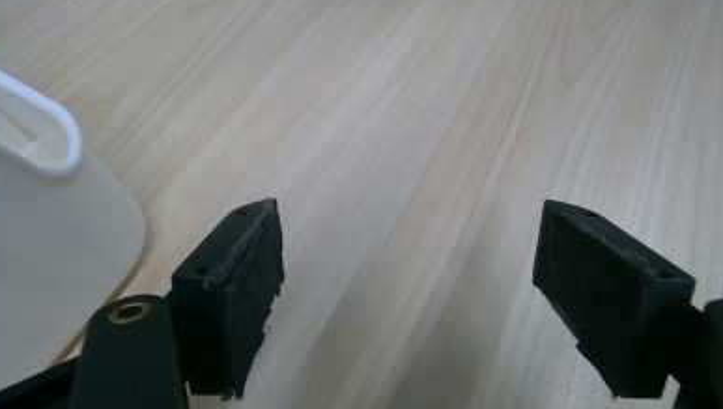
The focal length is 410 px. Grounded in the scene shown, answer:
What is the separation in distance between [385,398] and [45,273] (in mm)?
102

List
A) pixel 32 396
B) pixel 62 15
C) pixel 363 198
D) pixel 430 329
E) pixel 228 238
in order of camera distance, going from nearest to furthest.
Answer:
1. pixel 32 396
2. pixel 228 238
3. pixel 430 329
4. pixel 363 198
5. pixel 62 15

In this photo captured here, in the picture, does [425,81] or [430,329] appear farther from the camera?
[425,81]

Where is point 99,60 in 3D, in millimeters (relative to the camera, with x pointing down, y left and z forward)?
(-67, 122, 191)

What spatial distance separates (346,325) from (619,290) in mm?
83

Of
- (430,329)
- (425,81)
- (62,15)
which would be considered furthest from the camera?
(62,15)

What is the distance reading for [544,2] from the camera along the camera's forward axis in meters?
0.197

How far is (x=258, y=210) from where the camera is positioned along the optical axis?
9.1cm

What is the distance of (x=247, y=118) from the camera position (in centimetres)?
17.2

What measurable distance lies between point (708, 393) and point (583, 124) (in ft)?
0.421

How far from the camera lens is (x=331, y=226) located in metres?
0.148

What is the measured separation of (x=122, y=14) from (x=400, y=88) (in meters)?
0.147

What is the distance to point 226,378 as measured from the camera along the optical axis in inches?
2.75

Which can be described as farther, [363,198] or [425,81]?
[425,81]

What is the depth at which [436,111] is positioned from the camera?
17.0 centimetres

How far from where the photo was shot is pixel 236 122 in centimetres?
17.1

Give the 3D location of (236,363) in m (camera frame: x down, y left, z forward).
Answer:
(0.028, 0.022, 0.071)

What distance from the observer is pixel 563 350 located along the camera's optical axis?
12.6 centimetres

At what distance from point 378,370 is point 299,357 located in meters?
0.025

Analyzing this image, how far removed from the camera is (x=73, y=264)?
120 mm

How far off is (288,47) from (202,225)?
0.093 m

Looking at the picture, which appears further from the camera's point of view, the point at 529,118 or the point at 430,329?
the point at 529,118

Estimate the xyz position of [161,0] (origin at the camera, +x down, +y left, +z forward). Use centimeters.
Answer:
(-10.4, 10.2, 20.8)
